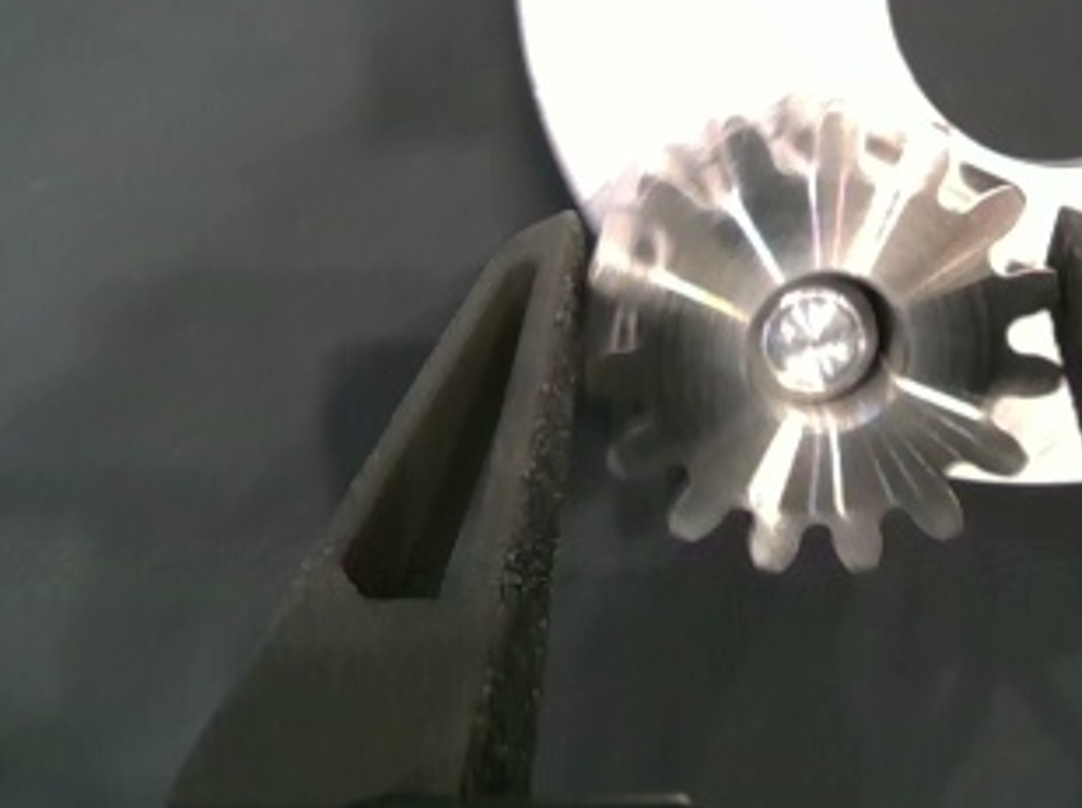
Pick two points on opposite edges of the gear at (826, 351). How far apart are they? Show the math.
Actual size ≈ 4.2 cm
Edges: (826, 110), (826, 529)
Apparent size = 529 − 110 = 419 px
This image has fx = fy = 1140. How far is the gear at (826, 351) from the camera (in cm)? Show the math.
Depth = focal length × actual size ÷ apparent size = 1140 × 4.2 ÷ 419 = 11.4 cm
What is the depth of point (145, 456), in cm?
16.2
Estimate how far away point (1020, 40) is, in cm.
14.9
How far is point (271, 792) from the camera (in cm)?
6.4
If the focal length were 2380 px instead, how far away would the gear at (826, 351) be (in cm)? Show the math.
Depth = focal length × actual size ÷ apparent size = 2380 × 4.2 ÷ 419 = 23.9 cm
